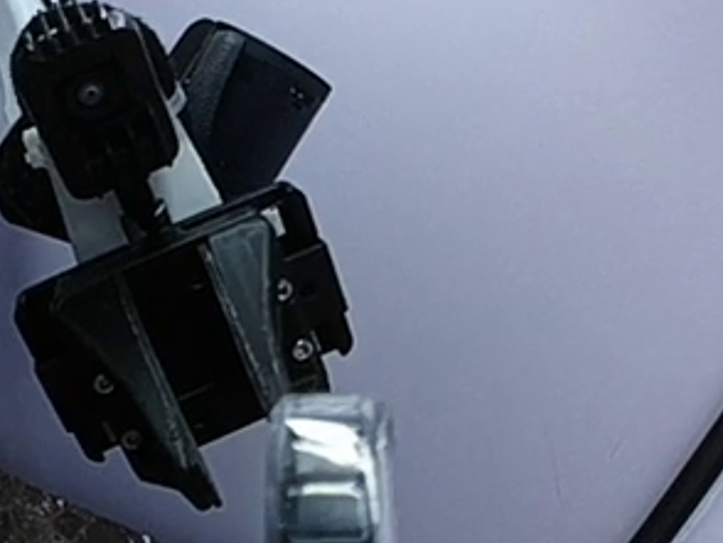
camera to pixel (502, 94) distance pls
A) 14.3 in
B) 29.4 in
B
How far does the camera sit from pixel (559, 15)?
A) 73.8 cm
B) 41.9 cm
A
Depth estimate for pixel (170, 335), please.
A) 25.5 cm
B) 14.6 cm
A
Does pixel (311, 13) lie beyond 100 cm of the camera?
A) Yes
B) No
B
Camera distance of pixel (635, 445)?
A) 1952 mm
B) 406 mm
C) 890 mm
C
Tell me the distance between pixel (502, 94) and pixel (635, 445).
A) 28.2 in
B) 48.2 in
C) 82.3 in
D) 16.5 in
D
